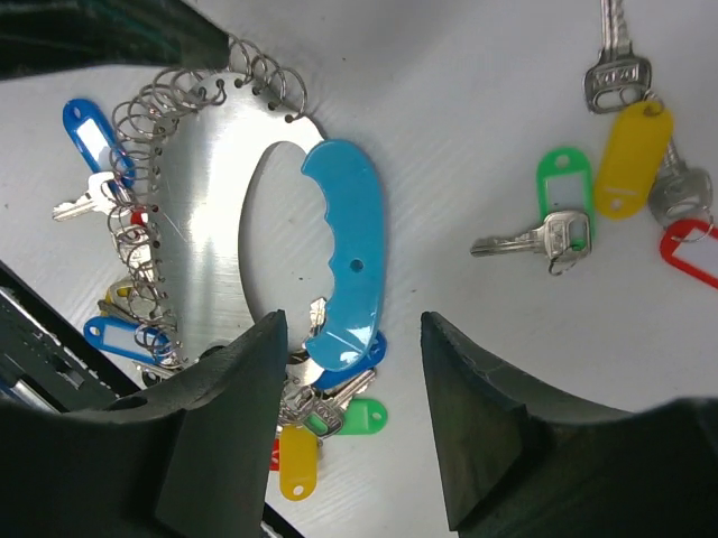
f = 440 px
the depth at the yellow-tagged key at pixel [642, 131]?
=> 17.6 cm
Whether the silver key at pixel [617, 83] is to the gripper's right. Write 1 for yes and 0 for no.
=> 1
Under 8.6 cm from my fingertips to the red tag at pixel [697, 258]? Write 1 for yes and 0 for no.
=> 0
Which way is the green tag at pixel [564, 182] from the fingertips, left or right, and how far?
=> 9.2 cm to the right
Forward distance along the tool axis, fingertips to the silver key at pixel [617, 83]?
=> 8.7 cm
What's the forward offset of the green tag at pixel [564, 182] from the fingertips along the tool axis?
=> 6.9 cm
